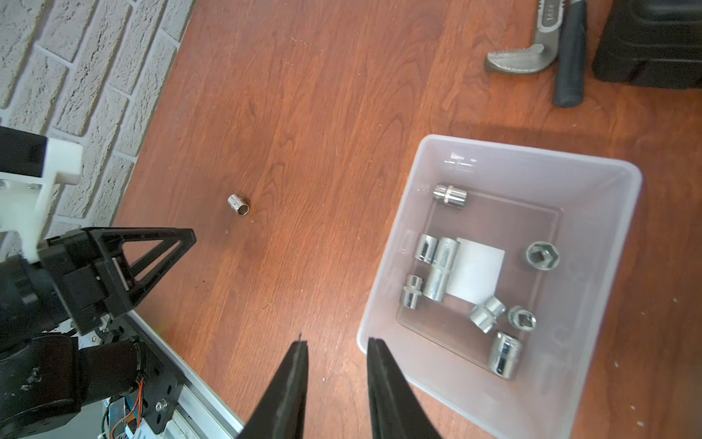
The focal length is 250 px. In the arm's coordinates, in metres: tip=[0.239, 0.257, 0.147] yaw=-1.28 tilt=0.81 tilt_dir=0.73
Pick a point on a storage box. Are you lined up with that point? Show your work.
Storage box: at (623, 167)
Where the gripper would land if it went straight down: (405, 316)
Offset right in the image ≈ 0.126 m
Offset up in the image ≈ 0.080 m
Image right, in the arm's axes = (cos(yaw), sin(yaw)) = (cos(-1.28), sin(-1.28)) = (0.287, -0.958)
Image up, in the arm's axes = (-sin(yaw), cos(yaw)) = (0.958, 0.287)
Move = offset right * image right + offset up * image up = 0.126 * (0.287, -0.958) + 0.080 * (0.958, 0.287) = (0.113, -0.098) m
New position = tip + move = (0.239, 0.257) + (0.113, -0.098) = (0.352, 0.159) m
Length of the move = sqrt(0.113^2 + (-0.098)^2) = 0.150 m
Lined up (within 0.02 m)? 0.150 >= 0.02, so no
